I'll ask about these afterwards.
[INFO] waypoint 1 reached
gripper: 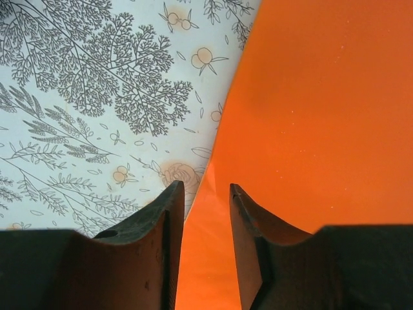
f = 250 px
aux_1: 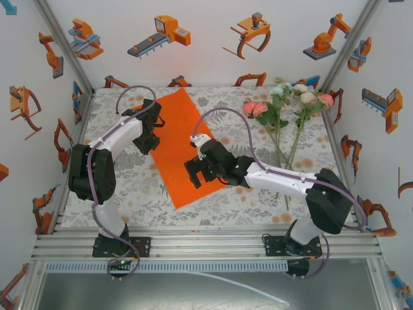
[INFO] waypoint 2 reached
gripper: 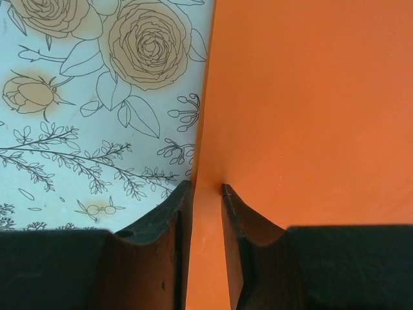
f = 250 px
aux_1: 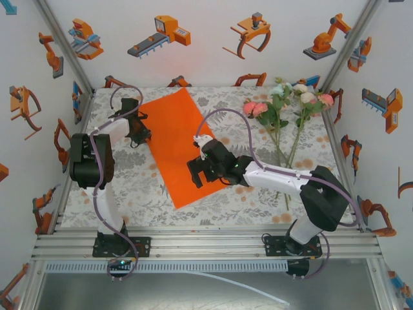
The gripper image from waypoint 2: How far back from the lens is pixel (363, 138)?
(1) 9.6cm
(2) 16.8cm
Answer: (2)
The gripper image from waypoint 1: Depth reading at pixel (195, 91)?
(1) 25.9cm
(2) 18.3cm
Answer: (2)
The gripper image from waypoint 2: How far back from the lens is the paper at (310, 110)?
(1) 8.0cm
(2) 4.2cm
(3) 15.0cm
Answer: (3)
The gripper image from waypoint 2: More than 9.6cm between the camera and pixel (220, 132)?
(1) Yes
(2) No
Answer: (1)
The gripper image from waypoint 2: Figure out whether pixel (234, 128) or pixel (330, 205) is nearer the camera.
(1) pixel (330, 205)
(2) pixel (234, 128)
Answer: (2)
